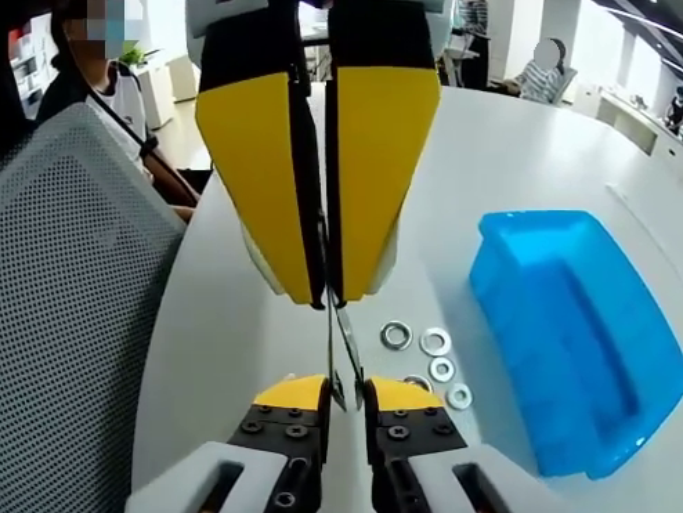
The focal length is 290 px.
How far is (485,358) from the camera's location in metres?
0.15

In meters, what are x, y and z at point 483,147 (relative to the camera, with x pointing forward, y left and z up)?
(0.356, -0.199, 0.153)

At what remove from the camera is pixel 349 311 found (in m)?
0.18

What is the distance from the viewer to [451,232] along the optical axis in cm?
23.2

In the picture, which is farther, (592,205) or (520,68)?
(520,68)

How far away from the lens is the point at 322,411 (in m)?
0.08

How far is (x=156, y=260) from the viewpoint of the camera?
0.694 ft

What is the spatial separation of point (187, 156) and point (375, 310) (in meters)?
2.25

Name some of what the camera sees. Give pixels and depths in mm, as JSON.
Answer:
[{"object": "blue container", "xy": [584, 325], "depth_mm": 159}]

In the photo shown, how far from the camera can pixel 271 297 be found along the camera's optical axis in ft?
0.62

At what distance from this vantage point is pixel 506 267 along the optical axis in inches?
5.70

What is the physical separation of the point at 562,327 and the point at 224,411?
22.5cm

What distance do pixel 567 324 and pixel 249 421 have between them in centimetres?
21.1

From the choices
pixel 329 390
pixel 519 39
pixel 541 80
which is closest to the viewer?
pixel 329 390

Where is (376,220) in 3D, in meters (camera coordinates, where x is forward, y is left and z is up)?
(0.052, -0.006, 0.006)

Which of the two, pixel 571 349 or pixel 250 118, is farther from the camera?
pixel 571 349

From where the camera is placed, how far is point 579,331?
0.16m

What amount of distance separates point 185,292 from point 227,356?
0.06 metres
